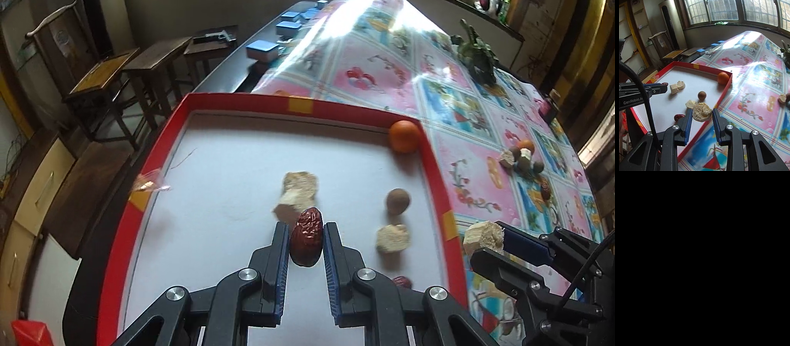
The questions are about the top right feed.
Query: What's the as-the-crow-flies distance from the pale crumbly chunk at (702, 113) to the orange at (723, 78)? (Unit: inches) Just the number.
Result: 5.5
Query: Check whether the width of the orange at (723, 78) is under 3.2 inches. Yes or no?
Result: Yes.
Query: Work out how far the orange at (723, 78) is from the camera's viewpoint. (Unit: inches) Just the number.
Result: 8.9
Query: What's the camera depth reading for the pale crumbly chunk at (702, 113)? (Unit: inches) Just the number.
Result: 4.6
